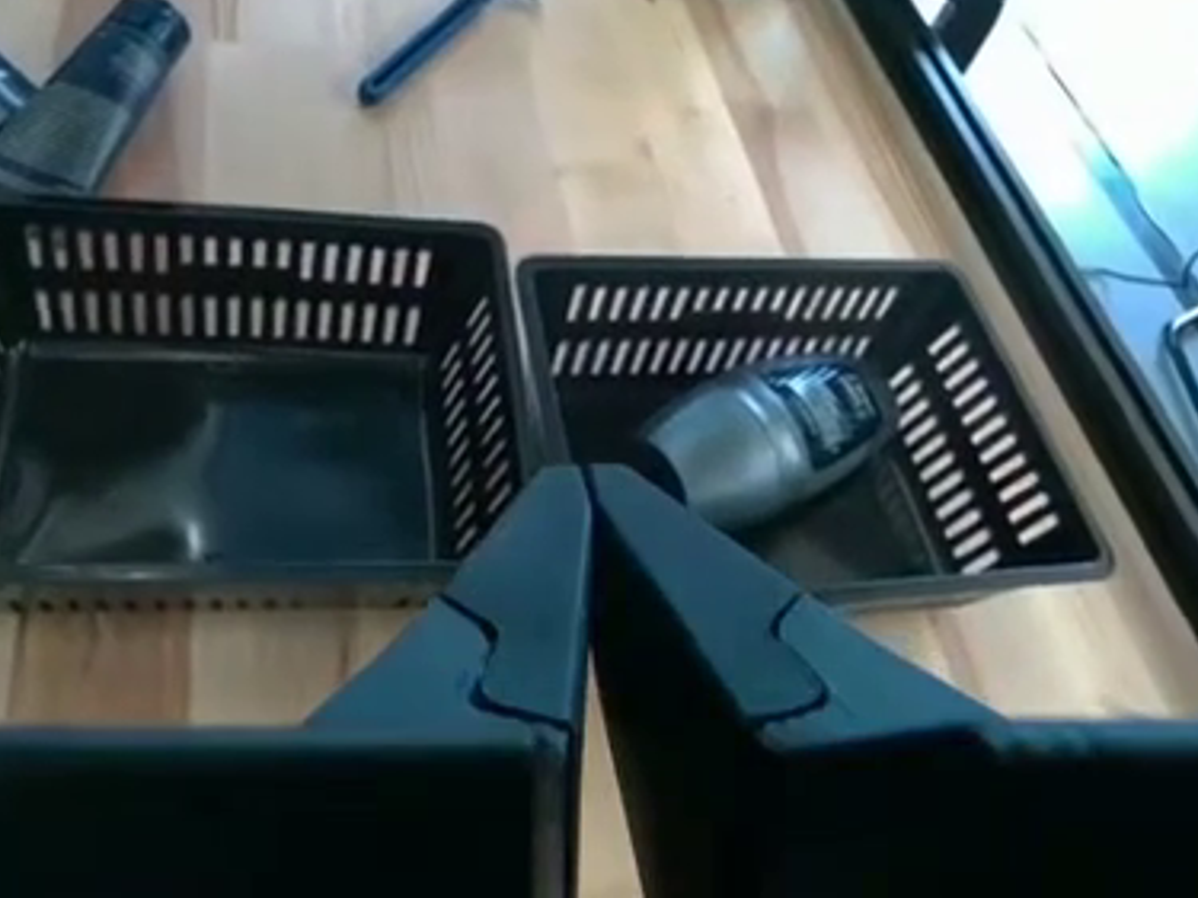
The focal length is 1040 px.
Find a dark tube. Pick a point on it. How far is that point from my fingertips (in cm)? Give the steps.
Where the fingertips would meet: at (601, 502), depth ~ 10.9 cm
Dark tube: at (55, 148), depth ~ 34.1 cm
Ahead = object depth - fingertip depth = 34.1 - 10.9 = 23.2 cm
Right of the fingertips ~ -15.7 cm
Down from the fingertips ~ -7.7 cm
Straight-line distance = sqrt(ahead**2 + right**2 + down**2) = sqrt(23.2**2 + (-15.7)**2 + (-7.7)**2) = 29.1 cm
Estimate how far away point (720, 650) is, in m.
0.066
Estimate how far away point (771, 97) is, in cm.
46.6
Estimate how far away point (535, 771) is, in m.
0.035
